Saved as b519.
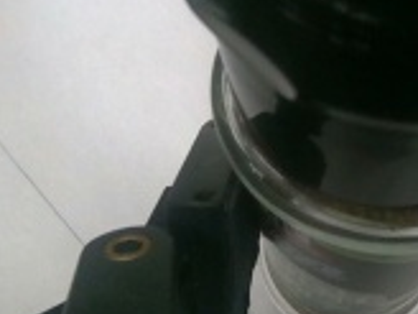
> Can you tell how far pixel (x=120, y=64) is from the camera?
217 mm
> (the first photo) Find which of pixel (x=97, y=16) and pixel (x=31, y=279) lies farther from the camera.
pixel (x=97, y=16)
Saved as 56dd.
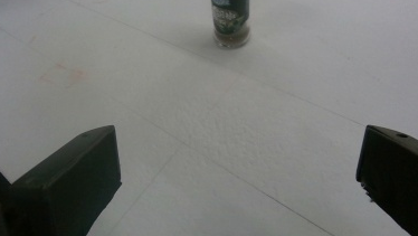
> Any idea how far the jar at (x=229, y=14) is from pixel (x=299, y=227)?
189 mm
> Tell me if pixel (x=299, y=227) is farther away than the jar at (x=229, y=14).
nope
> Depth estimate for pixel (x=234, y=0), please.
217 mm
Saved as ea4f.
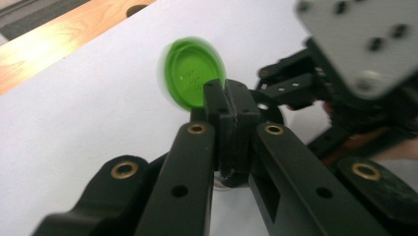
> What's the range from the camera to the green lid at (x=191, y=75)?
138 mm
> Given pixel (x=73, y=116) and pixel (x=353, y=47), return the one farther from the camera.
pixel (x=73, y=116)
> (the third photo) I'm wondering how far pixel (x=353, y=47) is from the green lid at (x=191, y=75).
87 mm
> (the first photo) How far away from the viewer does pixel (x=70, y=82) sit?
217 mm
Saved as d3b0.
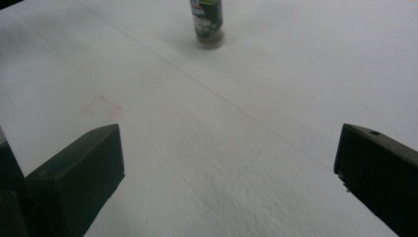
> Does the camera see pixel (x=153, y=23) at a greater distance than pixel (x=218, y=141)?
yep
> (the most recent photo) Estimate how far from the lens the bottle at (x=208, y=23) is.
257 mm
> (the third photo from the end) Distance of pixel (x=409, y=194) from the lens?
70 mm
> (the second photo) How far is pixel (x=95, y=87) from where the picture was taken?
257 mm
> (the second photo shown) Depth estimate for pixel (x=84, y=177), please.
71 mm
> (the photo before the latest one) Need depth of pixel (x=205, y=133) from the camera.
76 mm
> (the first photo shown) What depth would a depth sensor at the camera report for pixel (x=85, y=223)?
187 mm
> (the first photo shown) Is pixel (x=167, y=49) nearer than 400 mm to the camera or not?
yep
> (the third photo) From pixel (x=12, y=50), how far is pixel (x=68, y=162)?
199 mm
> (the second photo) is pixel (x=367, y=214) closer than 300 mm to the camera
yep
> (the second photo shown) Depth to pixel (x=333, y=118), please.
202 mm
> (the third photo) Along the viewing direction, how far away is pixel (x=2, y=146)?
198 mm
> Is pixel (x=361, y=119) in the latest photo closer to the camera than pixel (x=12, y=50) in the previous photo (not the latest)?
yep
